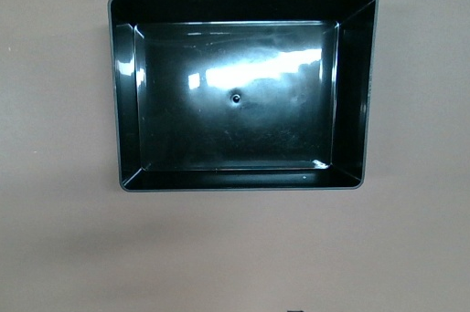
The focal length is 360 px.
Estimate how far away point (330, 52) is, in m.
0.52
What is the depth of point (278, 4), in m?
0.46
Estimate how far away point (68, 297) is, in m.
0.62
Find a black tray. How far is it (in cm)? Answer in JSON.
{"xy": [241, 88], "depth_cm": 53.2}
